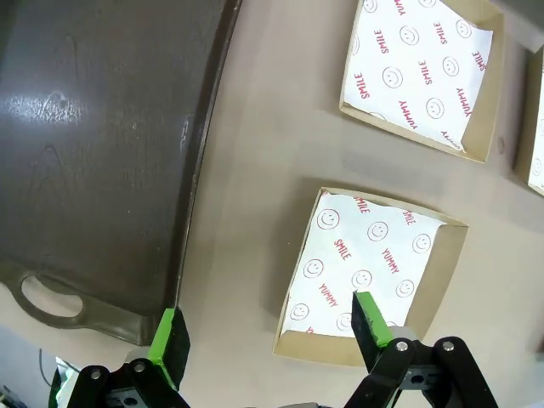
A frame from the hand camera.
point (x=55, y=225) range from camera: 9.4 inches
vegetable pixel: vegetable not found
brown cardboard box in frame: yes
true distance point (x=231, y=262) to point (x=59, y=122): 7.8 inches
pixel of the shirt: no shirt visible
